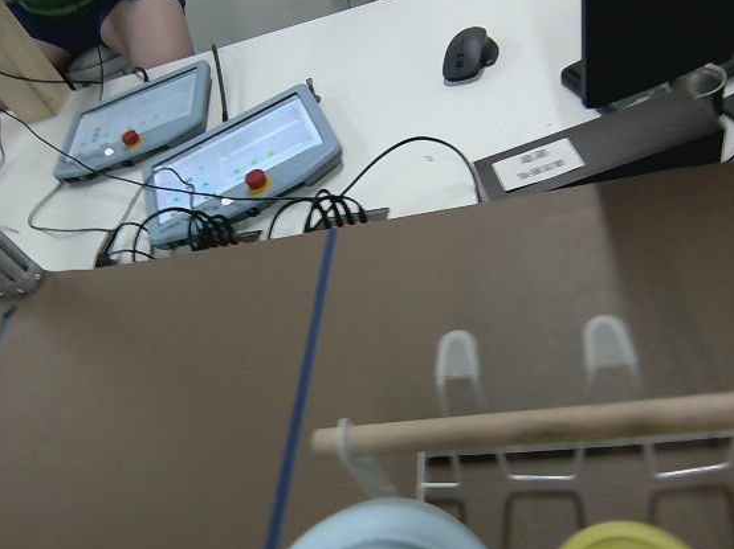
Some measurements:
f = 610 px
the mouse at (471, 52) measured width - 8.3 cm
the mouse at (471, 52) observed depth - 87.4 cm
